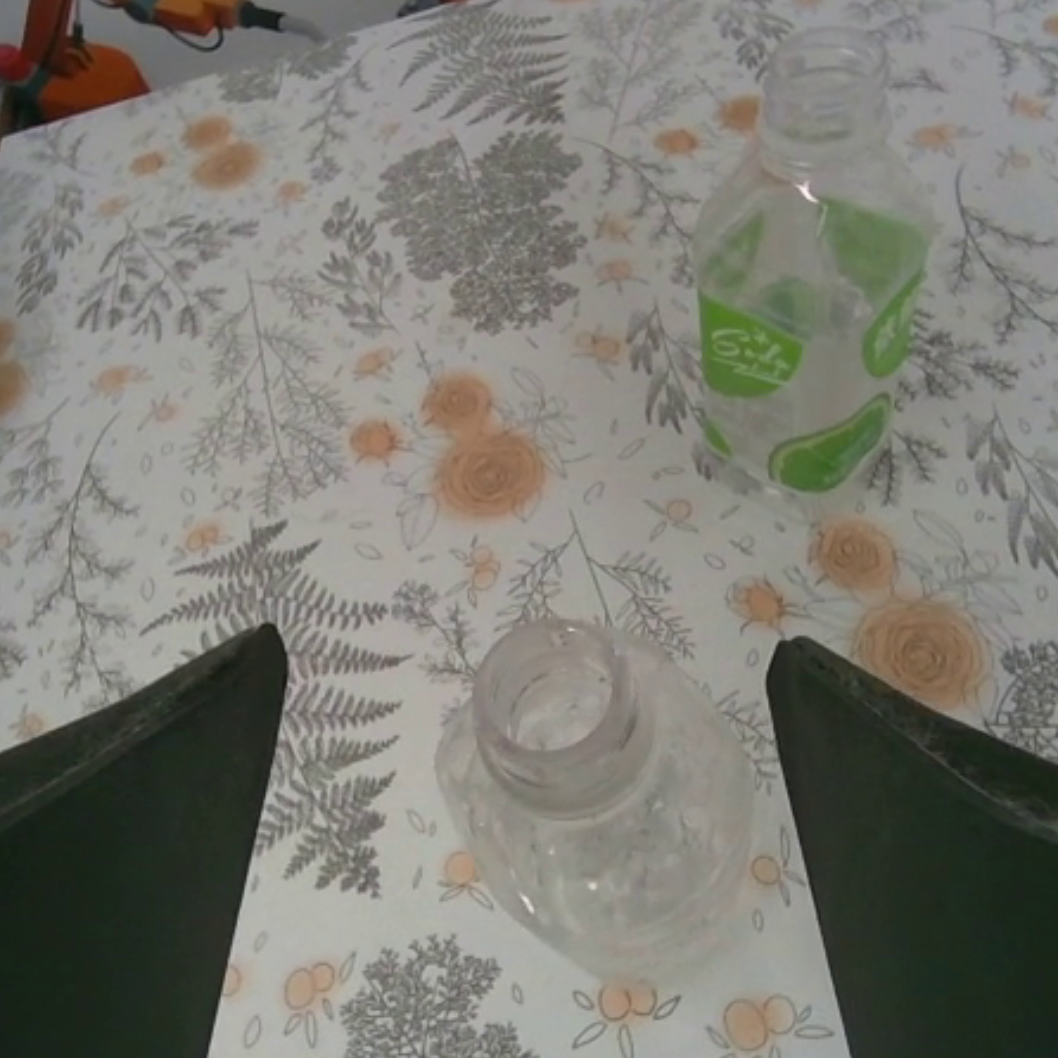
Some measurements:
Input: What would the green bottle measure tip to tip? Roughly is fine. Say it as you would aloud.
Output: six inches
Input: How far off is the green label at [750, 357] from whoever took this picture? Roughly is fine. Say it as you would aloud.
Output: eleven inches
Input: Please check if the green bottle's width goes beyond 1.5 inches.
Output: yes
